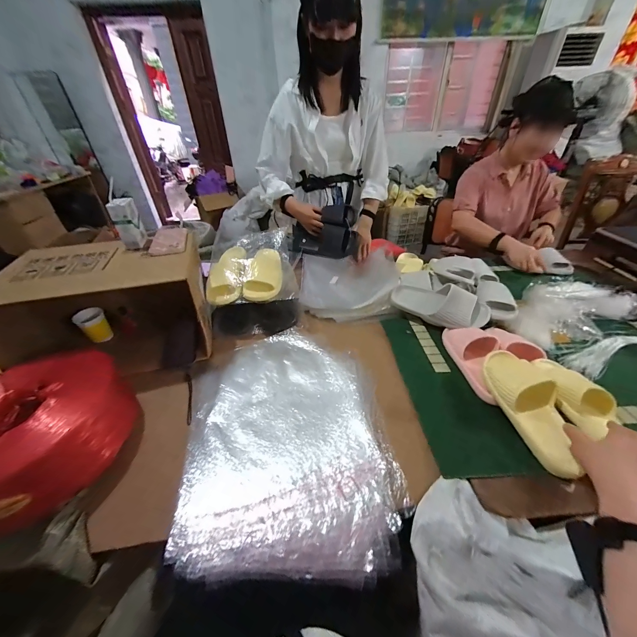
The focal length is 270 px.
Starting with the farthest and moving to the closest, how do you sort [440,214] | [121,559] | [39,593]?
[440,214] → [121,559] → [39,593]

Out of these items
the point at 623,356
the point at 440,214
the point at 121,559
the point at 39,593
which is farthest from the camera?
the point at 440,214

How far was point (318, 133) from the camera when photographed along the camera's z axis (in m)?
1.001

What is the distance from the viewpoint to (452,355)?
70.1 cm

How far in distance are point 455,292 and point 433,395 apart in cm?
30.6

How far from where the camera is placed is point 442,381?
63.3 centimetres

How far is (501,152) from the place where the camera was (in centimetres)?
124.7

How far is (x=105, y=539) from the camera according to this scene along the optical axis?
41.9cm

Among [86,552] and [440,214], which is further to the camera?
[440,214]

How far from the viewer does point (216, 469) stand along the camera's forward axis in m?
0.482

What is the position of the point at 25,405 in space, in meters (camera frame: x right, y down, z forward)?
(-0.552, 0.164, 0.504)

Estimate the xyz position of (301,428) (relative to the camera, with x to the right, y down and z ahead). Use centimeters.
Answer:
(-3.6, 22.6, 55.2)

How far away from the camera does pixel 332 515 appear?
1.409 ft

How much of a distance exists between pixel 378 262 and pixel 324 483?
0.854 meters

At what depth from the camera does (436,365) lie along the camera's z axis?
684mm

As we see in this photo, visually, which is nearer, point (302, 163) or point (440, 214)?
point (302, 163)

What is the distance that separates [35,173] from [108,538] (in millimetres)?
2471

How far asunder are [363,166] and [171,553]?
4.221ft

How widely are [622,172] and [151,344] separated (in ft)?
9.760

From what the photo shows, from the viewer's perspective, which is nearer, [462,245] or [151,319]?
[151,319]

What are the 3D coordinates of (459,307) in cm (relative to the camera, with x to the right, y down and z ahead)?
(38.4, -2.9, 73.2)

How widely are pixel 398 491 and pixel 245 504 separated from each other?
26.0 cm

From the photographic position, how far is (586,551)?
0.336 meters
